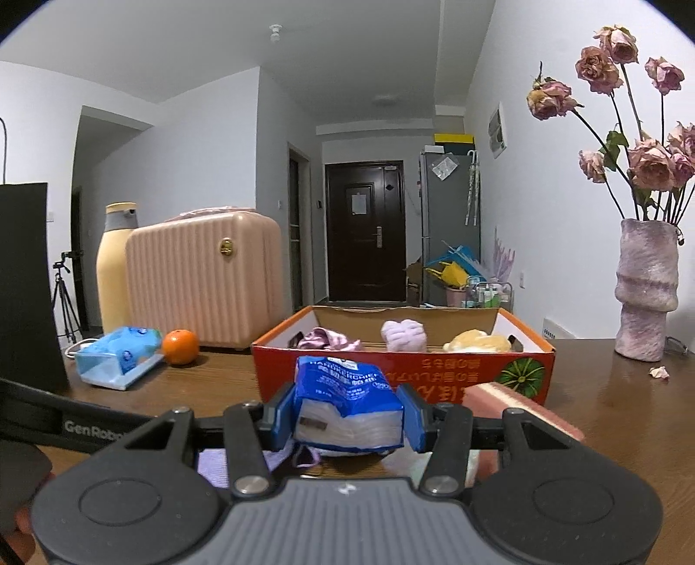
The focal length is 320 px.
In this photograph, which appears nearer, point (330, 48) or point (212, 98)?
point (330, 48)

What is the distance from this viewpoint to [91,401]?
33.3 cm

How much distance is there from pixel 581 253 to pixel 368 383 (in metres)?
1.243

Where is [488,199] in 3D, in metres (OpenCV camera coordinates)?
(1.187, -0.976, 2.454)

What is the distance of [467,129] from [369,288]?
276.7 centimetres

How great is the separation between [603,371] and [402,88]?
374.4 centimetres

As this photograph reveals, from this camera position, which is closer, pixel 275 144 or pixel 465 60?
pixel 465 60

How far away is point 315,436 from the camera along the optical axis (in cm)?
11.9

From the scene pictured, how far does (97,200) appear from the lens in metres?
3.006

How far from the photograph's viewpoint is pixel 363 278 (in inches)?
194.61

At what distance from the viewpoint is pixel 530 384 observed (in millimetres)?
299

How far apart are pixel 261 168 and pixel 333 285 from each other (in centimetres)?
259.2

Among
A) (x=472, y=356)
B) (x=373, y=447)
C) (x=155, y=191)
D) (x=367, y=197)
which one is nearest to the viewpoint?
(x=373, y=447)

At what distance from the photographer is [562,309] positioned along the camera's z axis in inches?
46.31

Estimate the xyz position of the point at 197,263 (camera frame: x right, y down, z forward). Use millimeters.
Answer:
(-257, -86, 504)

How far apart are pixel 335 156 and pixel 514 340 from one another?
15.928 ft

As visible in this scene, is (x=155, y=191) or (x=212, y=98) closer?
(x=212, y=98)

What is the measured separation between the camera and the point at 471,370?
306 millimetres

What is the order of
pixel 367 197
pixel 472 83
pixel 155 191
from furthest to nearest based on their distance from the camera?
pixel 367 197
pixel 155 191
pixel 472 83

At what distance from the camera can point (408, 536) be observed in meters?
0.043

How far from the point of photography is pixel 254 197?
104.86 inches

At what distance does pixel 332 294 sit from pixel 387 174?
6.746 ft

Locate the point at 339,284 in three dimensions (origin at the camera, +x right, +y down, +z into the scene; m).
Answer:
(-0.142, -0.465, 5.045)
